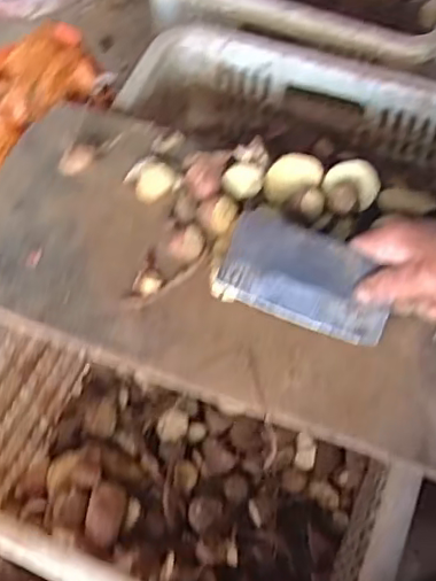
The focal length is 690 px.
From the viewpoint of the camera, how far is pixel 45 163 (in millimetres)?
614

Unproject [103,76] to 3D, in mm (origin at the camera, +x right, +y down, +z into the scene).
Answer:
(-114, -213, 685)

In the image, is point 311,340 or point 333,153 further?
point 333,153

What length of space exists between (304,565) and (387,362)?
0.888 ft

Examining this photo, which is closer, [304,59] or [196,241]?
[196,241]

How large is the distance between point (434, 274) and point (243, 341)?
14.5 cm

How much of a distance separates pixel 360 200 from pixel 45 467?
43.4 cm

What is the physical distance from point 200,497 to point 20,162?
372mm

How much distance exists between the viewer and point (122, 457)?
2.381 ft

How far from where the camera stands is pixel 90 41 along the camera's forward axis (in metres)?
1.153

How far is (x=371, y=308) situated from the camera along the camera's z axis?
52.0 centimetres

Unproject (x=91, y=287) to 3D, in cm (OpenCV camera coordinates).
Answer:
(-10.2, -0.2, 55.3)

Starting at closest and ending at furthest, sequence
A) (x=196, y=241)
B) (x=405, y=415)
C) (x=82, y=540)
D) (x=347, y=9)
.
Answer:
(x=405, y=415) < (x=196, y=241) < (x=82, y=540) < (x=347, y=9)

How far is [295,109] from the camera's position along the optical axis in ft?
2.556

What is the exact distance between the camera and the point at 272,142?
792mm

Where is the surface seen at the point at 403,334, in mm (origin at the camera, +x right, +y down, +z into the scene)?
(137, 33, 530)

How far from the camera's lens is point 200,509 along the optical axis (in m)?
0.685

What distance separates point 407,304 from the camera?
0.516m

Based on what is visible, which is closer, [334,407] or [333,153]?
[334,407]

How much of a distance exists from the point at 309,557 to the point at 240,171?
1.255 ft

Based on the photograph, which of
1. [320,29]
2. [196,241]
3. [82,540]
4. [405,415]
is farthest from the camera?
[320,29]

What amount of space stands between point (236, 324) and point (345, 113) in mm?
338

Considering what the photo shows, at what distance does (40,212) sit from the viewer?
59.1cm
